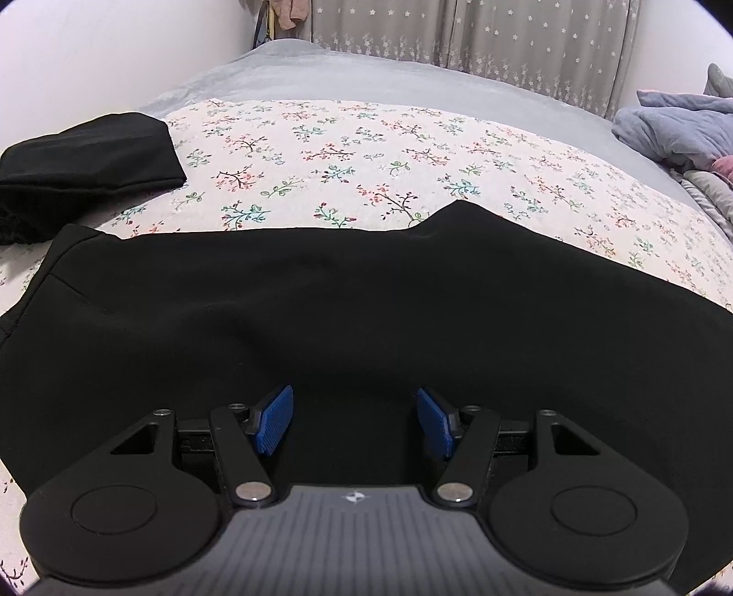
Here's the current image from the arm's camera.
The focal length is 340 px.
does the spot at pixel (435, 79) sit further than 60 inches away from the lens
No
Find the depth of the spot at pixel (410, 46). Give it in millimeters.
1561
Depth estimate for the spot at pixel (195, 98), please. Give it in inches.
21.5
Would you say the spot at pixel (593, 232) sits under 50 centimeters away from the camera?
Yes
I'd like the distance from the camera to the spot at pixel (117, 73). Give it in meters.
0.830
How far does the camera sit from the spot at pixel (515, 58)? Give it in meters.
1.464
